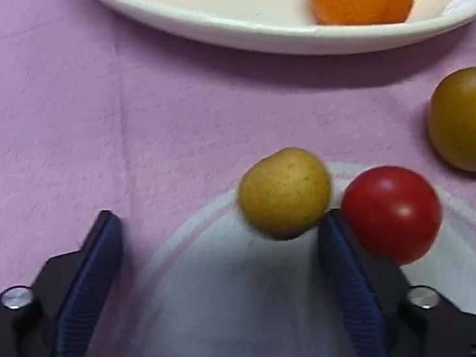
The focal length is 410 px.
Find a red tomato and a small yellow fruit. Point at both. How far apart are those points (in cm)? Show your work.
Red tomato: at (391, 214), depth ≈ 10.1 cm
Small yellow fruit: at (285, 192), depth ≈ 10.9 cm
Difference across the image ≈ 2.9 cm
Depth difference = 10.9 − 10.1 = 0.8 cm
Total distance = √(difference across the image² + depth difference²) = √(2.9² + 0.8²) = 3.0 cm
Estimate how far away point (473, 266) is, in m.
0.110
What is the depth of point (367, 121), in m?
0.144
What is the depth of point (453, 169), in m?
0.131
